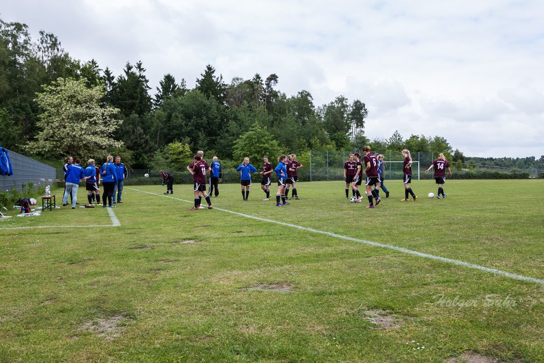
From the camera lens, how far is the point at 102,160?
51297mm

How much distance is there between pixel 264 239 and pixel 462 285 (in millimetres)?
4167

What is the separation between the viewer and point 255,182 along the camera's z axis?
49.6 m

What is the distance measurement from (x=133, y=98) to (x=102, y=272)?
2930 inches

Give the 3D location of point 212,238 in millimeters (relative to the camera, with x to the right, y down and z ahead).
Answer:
(-1108, 1060, 8439)

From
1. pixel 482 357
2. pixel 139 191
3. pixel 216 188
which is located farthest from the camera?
pixel 139 191

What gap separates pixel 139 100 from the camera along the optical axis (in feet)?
245

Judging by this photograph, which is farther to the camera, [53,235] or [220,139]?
[220,139]

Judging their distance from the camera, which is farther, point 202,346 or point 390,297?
point 390,297

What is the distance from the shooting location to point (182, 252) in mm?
6996

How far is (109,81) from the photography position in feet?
254

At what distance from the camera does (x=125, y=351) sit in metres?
3.15

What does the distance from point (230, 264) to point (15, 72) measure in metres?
64.0

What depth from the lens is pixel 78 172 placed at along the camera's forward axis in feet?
55.0

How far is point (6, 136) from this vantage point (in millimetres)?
53191

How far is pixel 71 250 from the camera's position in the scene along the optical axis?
747 centimetres

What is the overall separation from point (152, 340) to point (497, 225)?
8032 millimetres

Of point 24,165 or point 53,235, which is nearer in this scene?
point 53,235

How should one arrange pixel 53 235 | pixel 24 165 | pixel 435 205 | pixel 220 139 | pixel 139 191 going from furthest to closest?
pixel 220 139 → pixel 139 191 → pixel 24 165 → pixel 435 205 → pixel 53 235

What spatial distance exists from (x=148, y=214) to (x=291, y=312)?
10.9 m

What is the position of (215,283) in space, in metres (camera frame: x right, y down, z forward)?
(-0.61, 1.12, 4.97)

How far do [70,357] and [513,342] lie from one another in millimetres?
3019

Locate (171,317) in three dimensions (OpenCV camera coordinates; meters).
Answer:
(-0.84, 1.15, 3.83)
